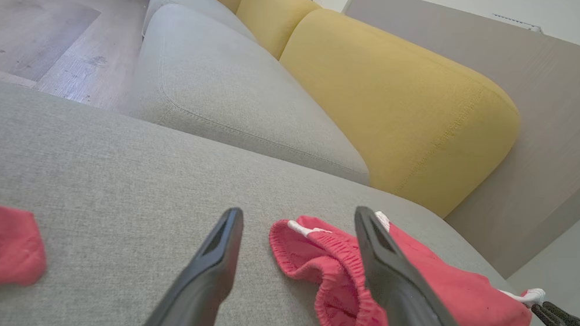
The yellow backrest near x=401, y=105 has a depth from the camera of 79.9 cm.
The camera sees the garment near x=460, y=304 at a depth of 20.5 cm.
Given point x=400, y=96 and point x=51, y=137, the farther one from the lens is point x=400, y=96.
